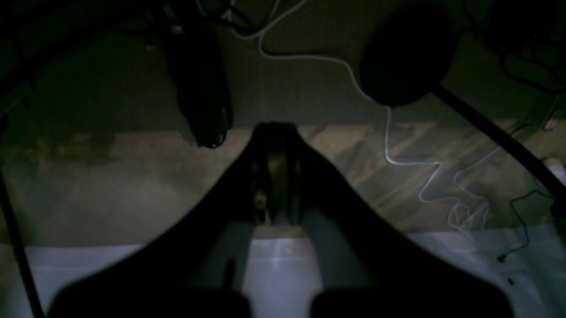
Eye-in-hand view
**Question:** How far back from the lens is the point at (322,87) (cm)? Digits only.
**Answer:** 51.9

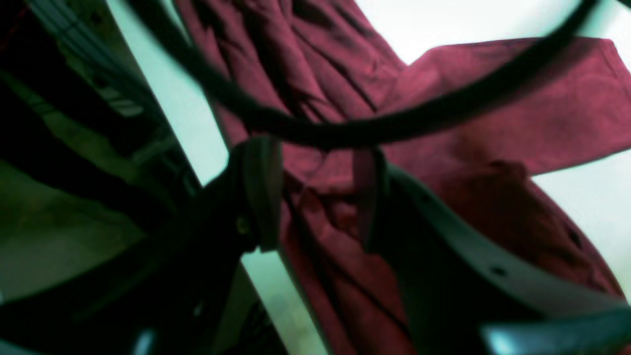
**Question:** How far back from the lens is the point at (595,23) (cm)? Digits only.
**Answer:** 23.6

